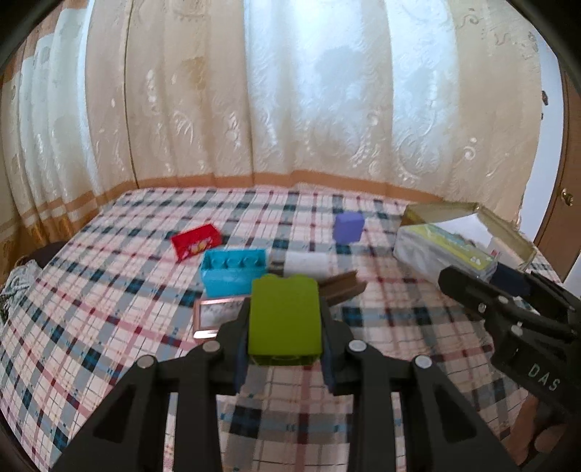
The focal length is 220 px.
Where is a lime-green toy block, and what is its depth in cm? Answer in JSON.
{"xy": [285, 320], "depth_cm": 9.3}
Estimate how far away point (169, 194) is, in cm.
43.6
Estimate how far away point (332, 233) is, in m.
0.308
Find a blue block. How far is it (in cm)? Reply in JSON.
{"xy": [232, 271], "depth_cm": 19.7}
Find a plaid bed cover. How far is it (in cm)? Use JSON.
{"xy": [109, 291], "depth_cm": 21.2}
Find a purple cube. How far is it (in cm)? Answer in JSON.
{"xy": [349, 227], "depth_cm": 28.9}
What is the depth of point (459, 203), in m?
0.351
